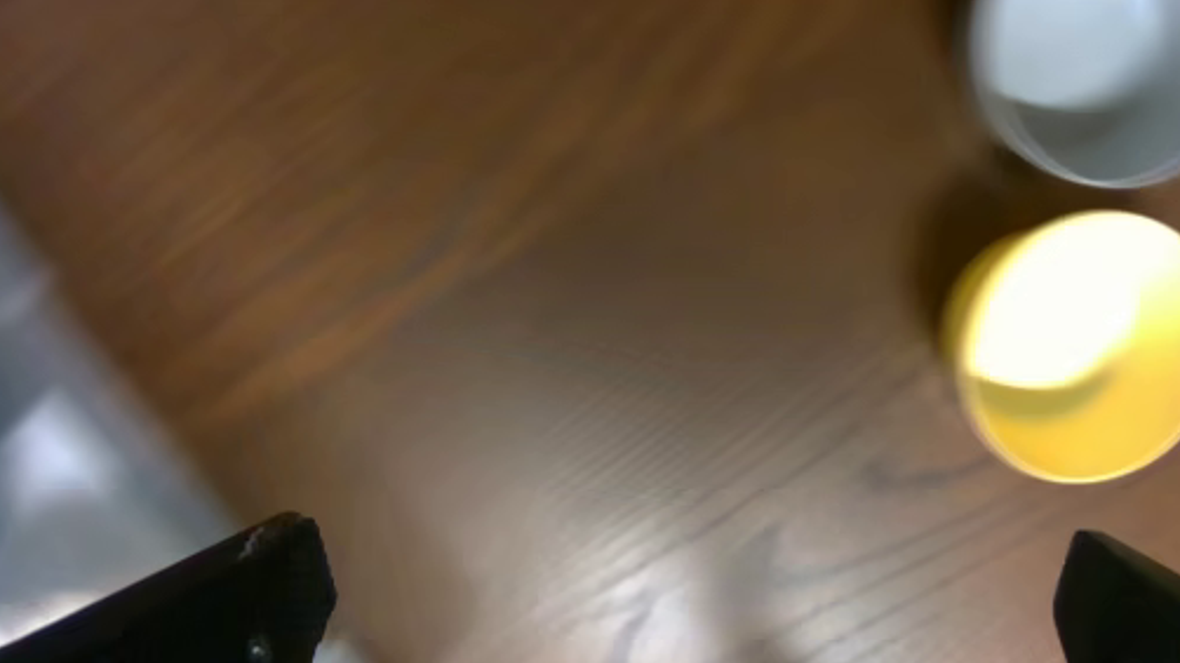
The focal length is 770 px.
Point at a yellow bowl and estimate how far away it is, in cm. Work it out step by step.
Pixel: (1082, 417)
Endpoints: (1050, 224), (1132, 470)
Span in the image = √((1132 - 1050)² + (470 - 224)²) = 259 px
Real span ≈ 12.0 cm
Depth = focal length · real span / span in the image = 770 · 12.0 / 259 = 35.7 cm
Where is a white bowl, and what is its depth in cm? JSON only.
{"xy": [1124, 1], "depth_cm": 34.3}
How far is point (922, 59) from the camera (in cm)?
34.0
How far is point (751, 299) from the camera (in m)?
0.352
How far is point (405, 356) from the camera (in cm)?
34.1
